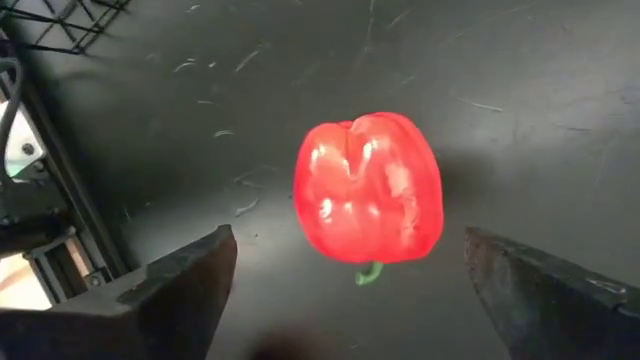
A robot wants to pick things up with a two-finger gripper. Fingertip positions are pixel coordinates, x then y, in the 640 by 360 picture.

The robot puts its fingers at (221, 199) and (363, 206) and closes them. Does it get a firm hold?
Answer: No

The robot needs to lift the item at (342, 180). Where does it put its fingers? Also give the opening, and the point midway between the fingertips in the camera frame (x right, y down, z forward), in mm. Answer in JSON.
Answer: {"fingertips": [[288, 195], [450, 171]], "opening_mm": 90, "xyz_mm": [23, 1, 178]}

